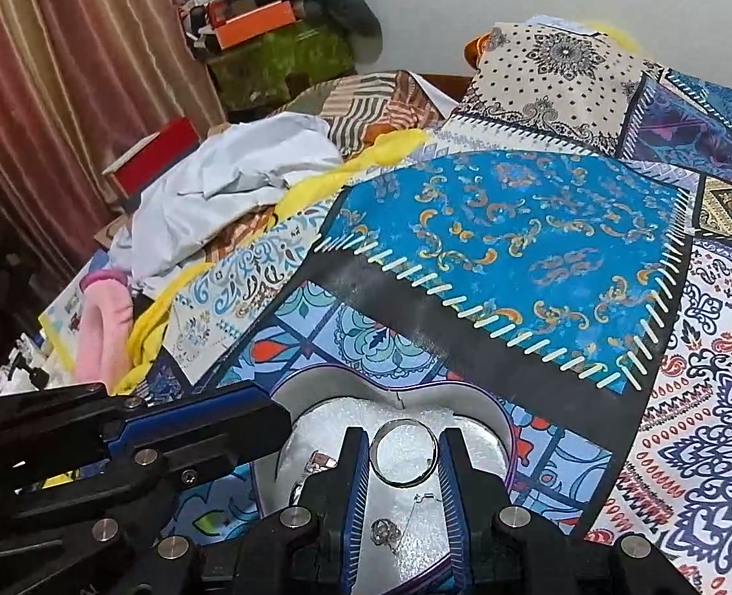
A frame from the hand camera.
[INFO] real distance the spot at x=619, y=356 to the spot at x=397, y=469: 12.5 cm.
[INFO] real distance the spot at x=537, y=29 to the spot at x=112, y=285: 76.2 cm.
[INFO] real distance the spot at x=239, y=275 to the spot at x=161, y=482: 22.2 cm.
